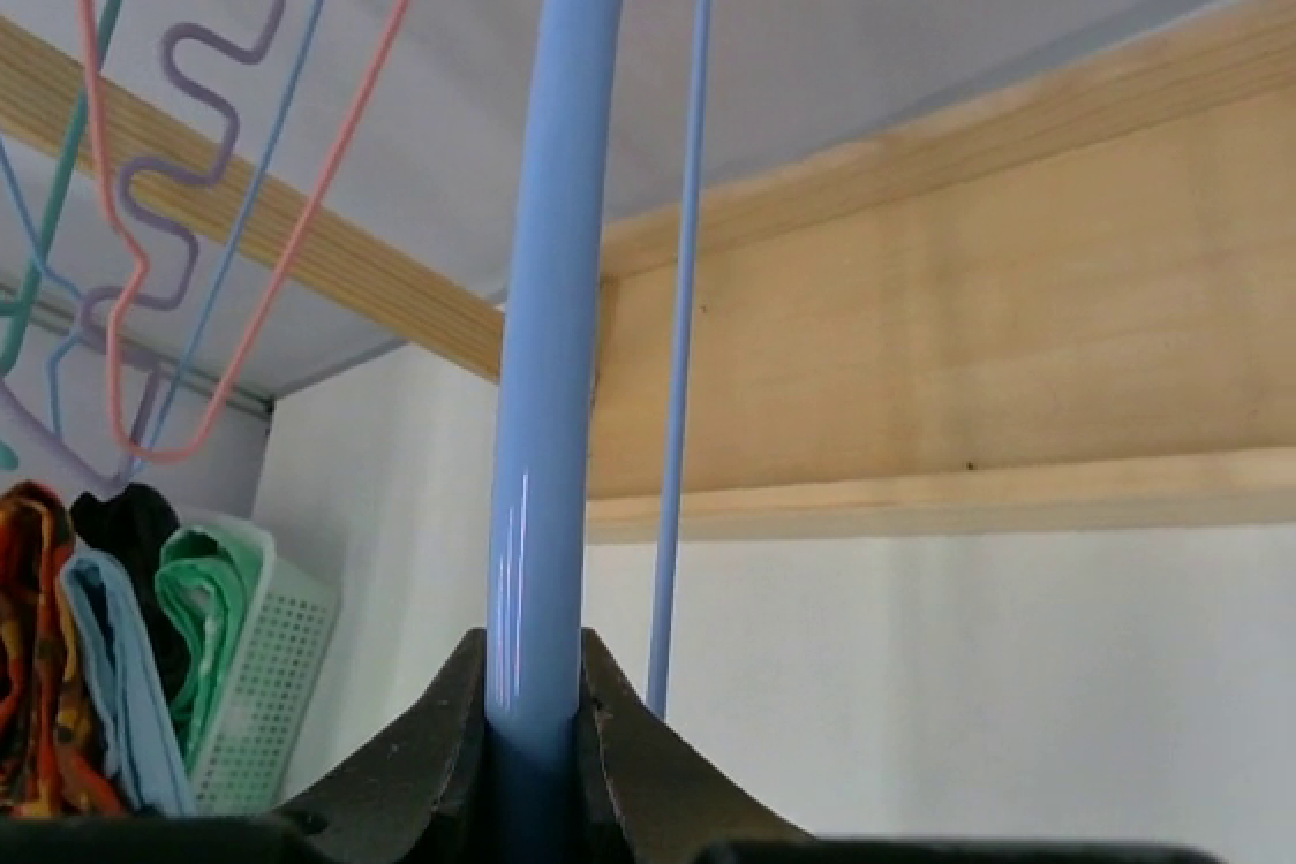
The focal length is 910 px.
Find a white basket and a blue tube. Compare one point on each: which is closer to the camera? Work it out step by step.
White basket: at (238, 775), depth ≈ 78.9 cm
Blue tube: at (561, 194), depth ≈ 10.8 cm
Comparison: 10.8 < 78.9
Closer: blue tube
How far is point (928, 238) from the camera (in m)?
0.548
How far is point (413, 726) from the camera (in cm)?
10.2
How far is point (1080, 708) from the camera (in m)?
0.418
